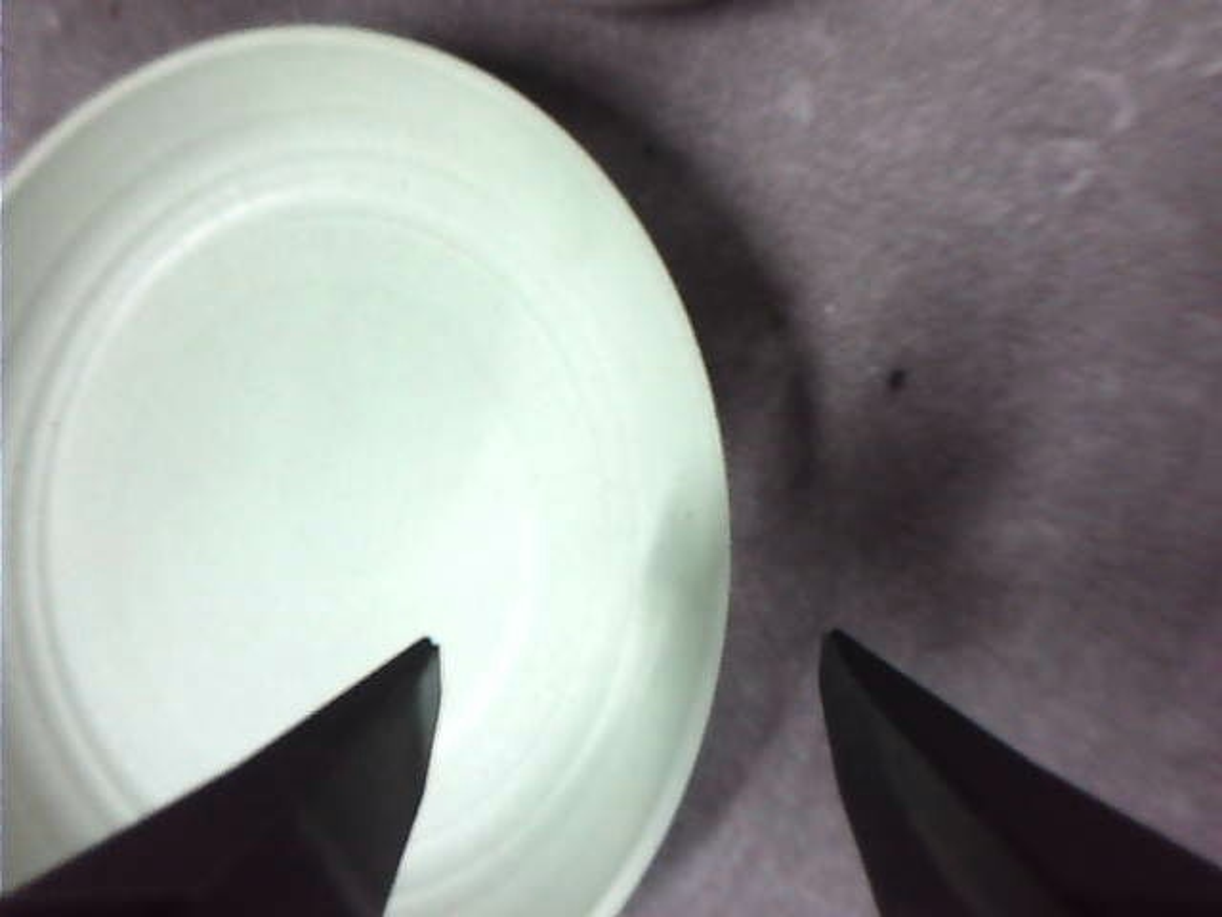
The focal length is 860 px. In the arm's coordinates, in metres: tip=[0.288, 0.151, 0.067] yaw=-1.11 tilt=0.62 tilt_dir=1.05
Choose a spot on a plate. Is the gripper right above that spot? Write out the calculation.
Plate: at (365, 440)
Where the gripper would land: (681, 649)
Error right in the picture: about -0.074 m
Error up in the picture: about 0.040 m
Picture right, in the arm's axes = (cos(yaw), sin(yaw)) = (cos(-1.11), sin(-1.11)) = (0.445, -0.896)
Picture up, in the arm's axes = (-sin(yaw), cos(yaw)) = (0.896, 0.445)
Move = error right * picture right + error up * picture up = -0.074 * (0.445, -0.896) + 0.040 * (0.896, 0.445) = (0.003, 0.084) m
Goal = tip + move = (0.288, 0.151) + (0.003, 0.084) = (0.291, 0.235) m
Distance to move = sqrt(0.003^2 + 0.084^2) = 0.084 m
Lined up (within 0.02 m)? 0.084 >= 0.02, so no
